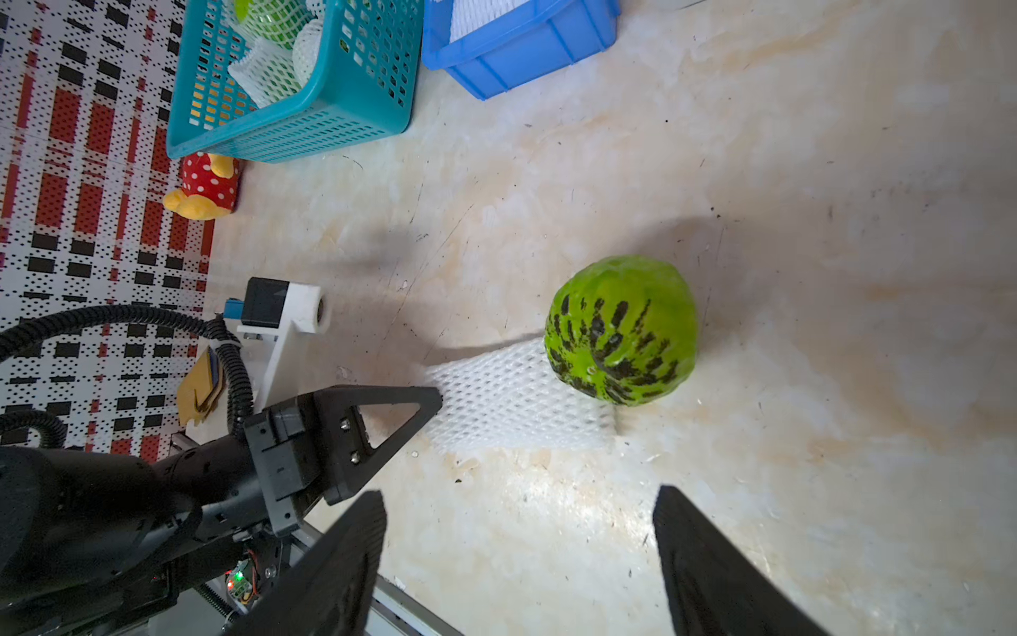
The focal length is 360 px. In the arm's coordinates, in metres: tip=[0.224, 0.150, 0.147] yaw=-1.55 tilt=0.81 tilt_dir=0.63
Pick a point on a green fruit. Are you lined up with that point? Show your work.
Green fruit: pixel (623, 325)
Going straight down, the gripper lands at: (636, 441)
Gap right in the picture ≈ 0.013 m (measured parallel to the ground, though from here the point appears left of the landing spot)
Gap up in the picture ≈ 0.056 m
Picture right, in the arm's axes = (cos(yaw), sin(yaw)) = (cos(-1.55), sin(-1.55)) = (0.021, -1.000)
Picture up, in the arm's axes = (-sin(yaw), cos(yaw)) = (1.000, 0.021)
Move = gap right · picture right + gap up · picture up = 0.013 · (0.021, -1.000) + 0.056 · (1.000, 0.021) = (0.056, -0.012) m
New position = tip + move = (0.224, 0.150) + (0.056, -0.012) = (0.280, 0.138) m
Length of the move = √(0.056² + (-0.012)²) = 0.057 m
Lined up (within 0.02 m)? 0.057 ≥ 0.02, so no
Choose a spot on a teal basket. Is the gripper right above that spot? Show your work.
Teal basket: pixel (351, 107)
Going straight down, the gripper lands at: (636, 441)
Gap right in the picture ≈ -0.199 m
Gap up in the picture ≈ 0.239 m
Picture right, in the arm's axes = (cos(yaw), sin(yaw)) = (cos(-1.55), sin(-1.55)) = (0.021, -1.000)
Picture up, in the arm's axes = (-sin(yaw), cos(yaw)) = (1.000, 0.021)
Move = gap right · picture right + gap up · picture up = -0.199 · (0.021, -1.000) + 0.239 · (1.000, 0.021) = (0.235, 0.204) m
New position = tip + move = (0.224, 0.150) + (0.235, 0.204) = (0.459, 0.354) m
Length of the move = √(0.235² + 0.204²) = 0.311 m
Lined up (within 0.02 m)? 0.311 ≥ 0.02, so no
